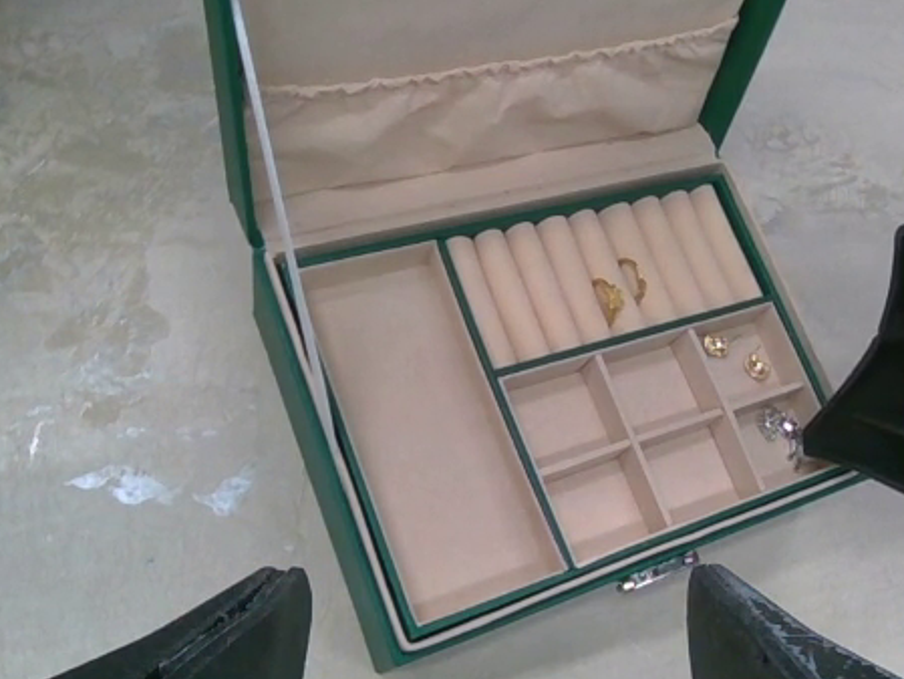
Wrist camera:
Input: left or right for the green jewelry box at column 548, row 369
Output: right
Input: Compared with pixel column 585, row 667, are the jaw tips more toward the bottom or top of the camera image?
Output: top
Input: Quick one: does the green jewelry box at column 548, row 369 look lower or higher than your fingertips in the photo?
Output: higher
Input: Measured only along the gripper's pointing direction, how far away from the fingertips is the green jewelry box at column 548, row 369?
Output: 0.184 meters
